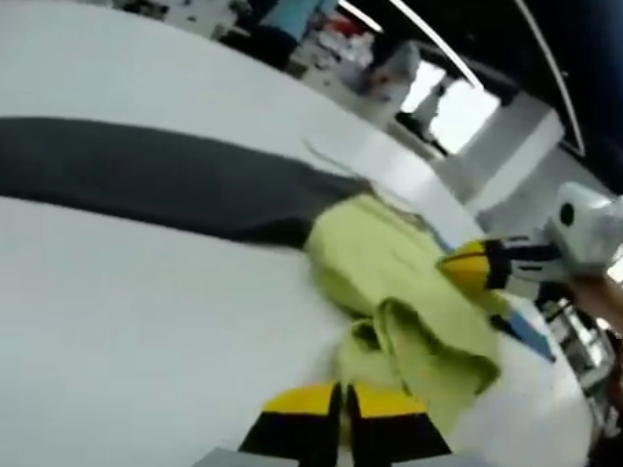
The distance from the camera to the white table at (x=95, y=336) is 0.092 m.
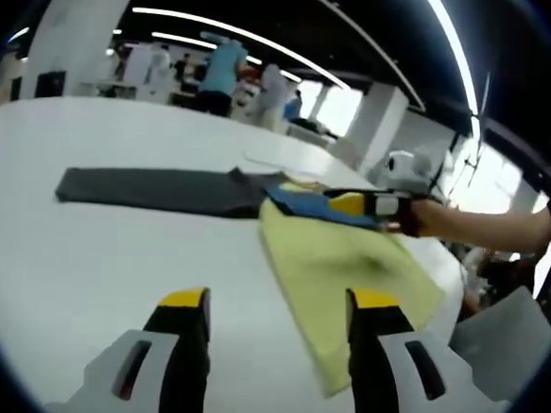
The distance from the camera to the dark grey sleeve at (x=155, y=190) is 0.241 m.
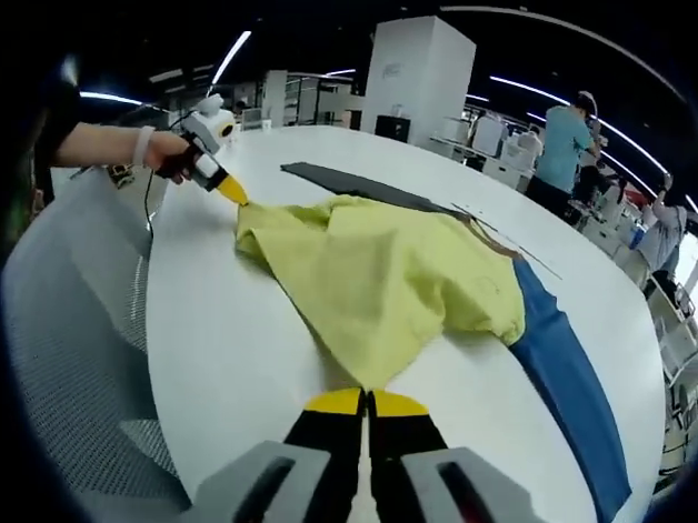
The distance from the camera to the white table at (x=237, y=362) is 0.150 m.
